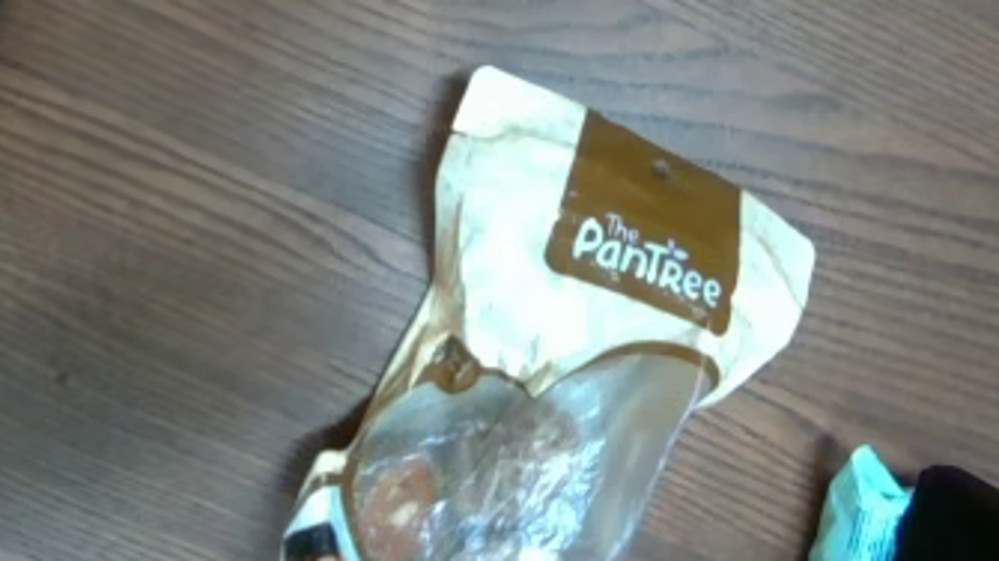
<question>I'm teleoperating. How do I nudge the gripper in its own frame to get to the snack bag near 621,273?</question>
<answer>6.6 centimetres right; 10.6 centimetres down; 21.1 centimetres forward.</answer>
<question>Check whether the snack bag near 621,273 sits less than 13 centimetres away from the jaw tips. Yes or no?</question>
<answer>No.</answer>
